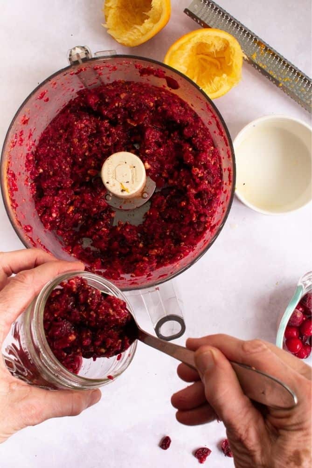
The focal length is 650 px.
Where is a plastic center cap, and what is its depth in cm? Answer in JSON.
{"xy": [123, 175], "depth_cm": 58.9}
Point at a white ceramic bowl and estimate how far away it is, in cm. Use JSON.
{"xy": [274, 164], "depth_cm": 63.1}
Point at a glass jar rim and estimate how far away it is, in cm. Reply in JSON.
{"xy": [44, 342], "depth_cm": 46.4}
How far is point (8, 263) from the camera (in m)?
0.54
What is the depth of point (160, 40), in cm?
63.4
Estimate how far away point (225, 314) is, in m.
0.63
